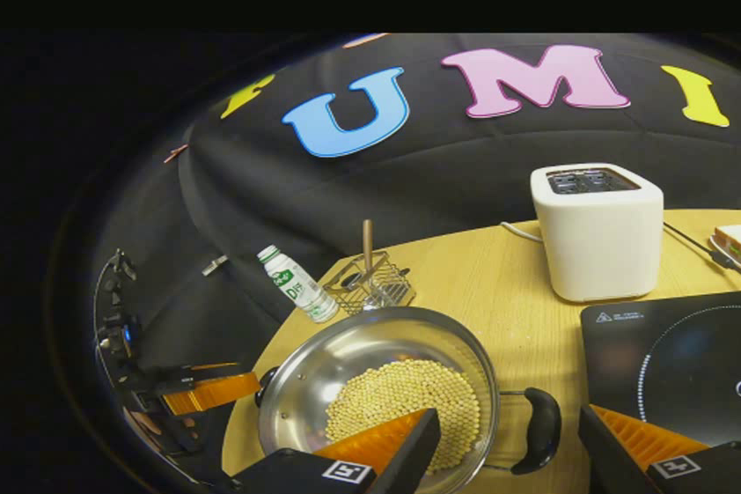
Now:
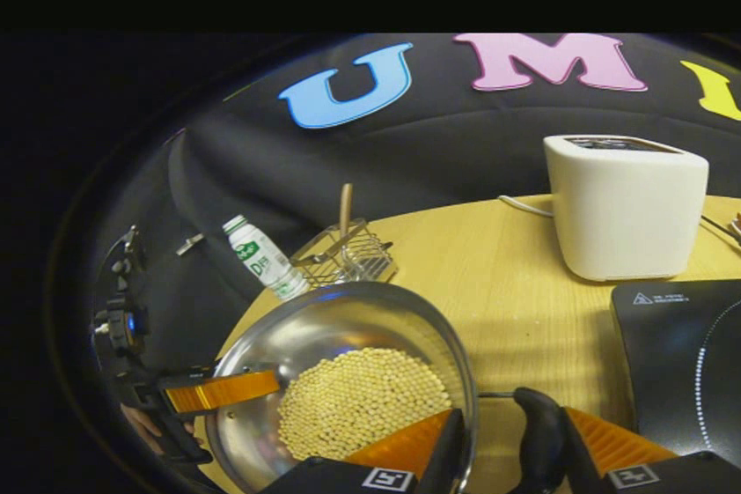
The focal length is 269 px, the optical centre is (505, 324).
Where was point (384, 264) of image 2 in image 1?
[404, 290]
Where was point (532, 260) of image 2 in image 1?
[527, 283]
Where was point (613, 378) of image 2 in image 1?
[581, 382]
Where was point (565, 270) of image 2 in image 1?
[552, 293]
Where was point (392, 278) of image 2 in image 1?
[411, 302]
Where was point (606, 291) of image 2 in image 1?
[579, 311]
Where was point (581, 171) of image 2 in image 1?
[555, 209]
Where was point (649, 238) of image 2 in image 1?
[617, 264]
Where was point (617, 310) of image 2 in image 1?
[584, 327]
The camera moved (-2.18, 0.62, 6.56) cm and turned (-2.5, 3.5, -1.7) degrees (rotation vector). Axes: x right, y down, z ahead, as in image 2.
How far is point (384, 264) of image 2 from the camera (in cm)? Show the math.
Same point in image 1: (404, 290)
Lens distortion: too large to triangulate
Depth ~ 31.1 cm
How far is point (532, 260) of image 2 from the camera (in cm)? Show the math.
Same point in image 1: (527, 283)
Lens distortion: too large to triangulate
Depth ~ 30.2 cm
